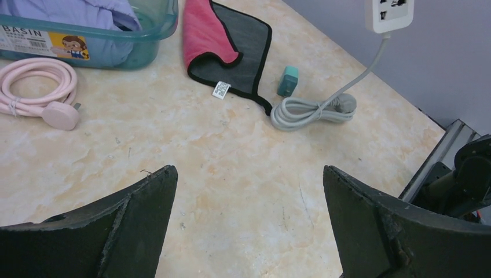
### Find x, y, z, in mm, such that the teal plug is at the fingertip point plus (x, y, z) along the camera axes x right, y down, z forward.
72, -124, 303

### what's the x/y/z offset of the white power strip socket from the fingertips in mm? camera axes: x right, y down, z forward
173, -174, 157

